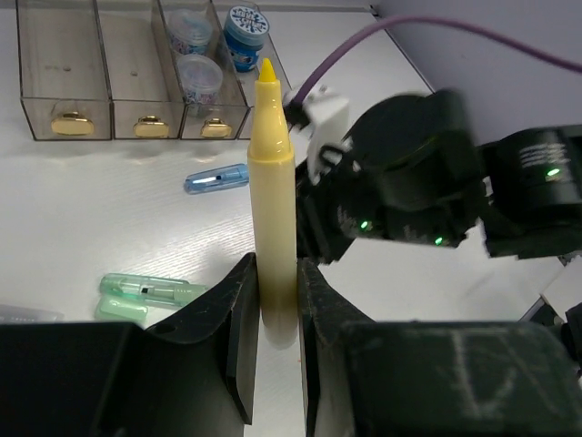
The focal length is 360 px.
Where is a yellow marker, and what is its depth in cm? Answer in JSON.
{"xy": [271, 154], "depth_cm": 10.1}
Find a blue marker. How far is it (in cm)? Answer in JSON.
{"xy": [231, 177], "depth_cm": 45.6}
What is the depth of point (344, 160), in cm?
29.8
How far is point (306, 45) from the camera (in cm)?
66.8
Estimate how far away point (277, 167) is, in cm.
10.1
